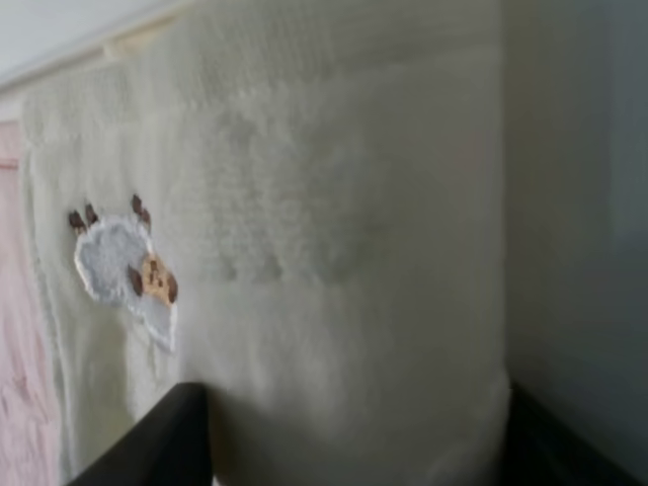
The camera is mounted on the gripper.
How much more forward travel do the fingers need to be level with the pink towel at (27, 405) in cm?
Roughly 15.1 cm ahead of the tips.
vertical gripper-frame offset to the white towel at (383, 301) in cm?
Around 3.3 cm up, I think.
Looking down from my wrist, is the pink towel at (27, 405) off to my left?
Yes.
